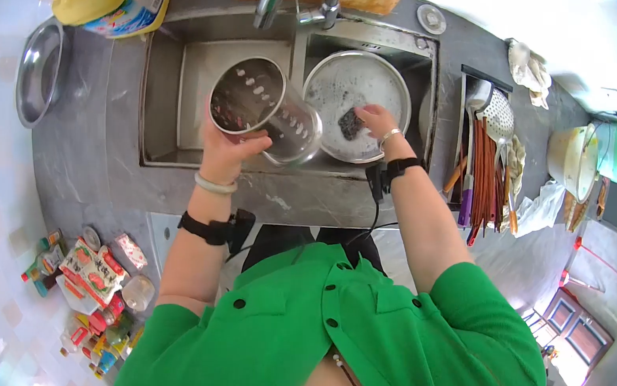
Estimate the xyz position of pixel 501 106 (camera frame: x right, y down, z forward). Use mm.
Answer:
(474, -209, 428)

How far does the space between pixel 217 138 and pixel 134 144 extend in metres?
0.371

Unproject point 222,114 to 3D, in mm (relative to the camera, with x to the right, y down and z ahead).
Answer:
(-112, -103, 293)

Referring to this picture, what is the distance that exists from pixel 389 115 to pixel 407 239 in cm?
25.3

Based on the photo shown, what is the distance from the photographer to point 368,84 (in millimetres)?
599

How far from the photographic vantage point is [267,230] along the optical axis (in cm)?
68.4

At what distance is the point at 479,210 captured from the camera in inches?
19.47

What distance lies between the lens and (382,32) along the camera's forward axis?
1.528ft

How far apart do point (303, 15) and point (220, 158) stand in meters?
0.336

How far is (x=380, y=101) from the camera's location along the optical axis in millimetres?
617

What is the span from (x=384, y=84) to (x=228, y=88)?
469mm

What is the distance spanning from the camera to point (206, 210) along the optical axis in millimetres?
317

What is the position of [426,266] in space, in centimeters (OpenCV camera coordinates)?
(15.8, 9.9, 28.8)

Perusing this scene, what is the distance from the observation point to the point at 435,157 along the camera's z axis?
54.3 centimetres

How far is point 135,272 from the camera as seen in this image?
0.590 metres

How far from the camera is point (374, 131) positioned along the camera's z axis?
0.482 meters
